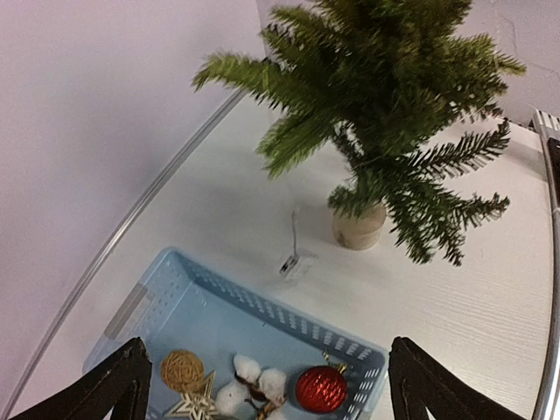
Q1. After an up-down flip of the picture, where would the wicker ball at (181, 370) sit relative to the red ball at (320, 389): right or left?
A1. Left.

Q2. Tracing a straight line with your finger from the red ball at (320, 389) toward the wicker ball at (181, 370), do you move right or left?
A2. Left.

